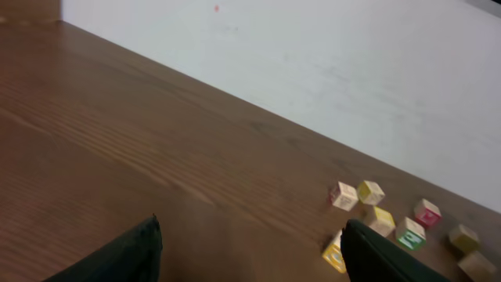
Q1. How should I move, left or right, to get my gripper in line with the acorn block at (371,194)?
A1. right

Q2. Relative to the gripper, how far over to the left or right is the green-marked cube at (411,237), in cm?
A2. right: 24.3 centimeters

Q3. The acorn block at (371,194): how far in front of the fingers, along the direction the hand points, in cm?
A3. 28.0 centimeters

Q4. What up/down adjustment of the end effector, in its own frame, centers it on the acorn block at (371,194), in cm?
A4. down: 20.0 centimeters

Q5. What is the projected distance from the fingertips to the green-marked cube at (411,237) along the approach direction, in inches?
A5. 8.3 inches

